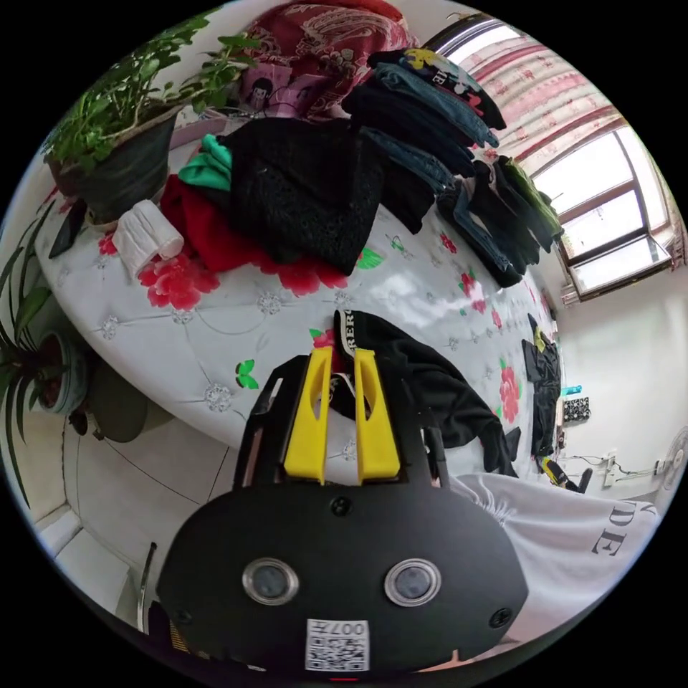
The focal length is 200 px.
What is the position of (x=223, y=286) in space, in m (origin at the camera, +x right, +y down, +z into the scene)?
(-0.186, -0.096, 0.267)

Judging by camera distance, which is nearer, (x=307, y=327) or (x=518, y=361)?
(x=307, y=327)

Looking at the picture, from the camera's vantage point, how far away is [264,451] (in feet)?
0.21

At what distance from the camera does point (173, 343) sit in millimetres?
216

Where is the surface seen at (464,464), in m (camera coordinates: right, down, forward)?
(0.306, 0.293, 0.410)

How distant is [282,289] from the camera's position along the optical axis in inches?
12.19

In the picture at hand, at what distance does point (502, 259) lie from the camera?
656 mm

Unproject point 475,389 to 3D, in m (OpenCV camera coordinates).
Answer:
(0.367, 0.114, 0.491)

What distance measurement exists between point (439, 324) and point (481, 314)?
276mm

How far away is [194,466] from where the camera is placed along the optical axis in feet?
2.61

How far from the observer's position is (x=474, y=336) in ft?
1.78

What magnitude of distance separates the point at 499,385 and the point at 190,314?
84.0 centimetres

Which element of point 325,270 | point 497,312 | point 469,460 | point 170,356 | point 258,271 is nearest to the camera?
point 170,356

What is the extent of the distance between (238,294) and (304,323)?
0.373 ft

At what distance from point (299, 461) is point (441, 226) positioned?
0.84 metres

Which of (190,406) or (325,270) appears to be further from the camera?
(325,270)

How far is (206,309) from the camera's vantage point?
248 mm

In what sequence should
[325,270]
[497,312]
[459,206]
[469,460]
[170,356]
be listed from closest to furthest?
[170,356] → [325,270] → [469,460] → [459,206] → [497,312]

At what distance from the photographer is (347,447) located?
0.29m

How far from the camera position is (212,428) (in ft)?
0.75

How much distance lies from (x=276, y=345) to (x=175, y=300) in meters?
0.17

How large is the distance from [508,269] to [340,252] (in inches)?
33.93

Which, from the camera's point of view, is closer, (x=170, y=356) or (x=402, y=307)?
(x=170, y=356)
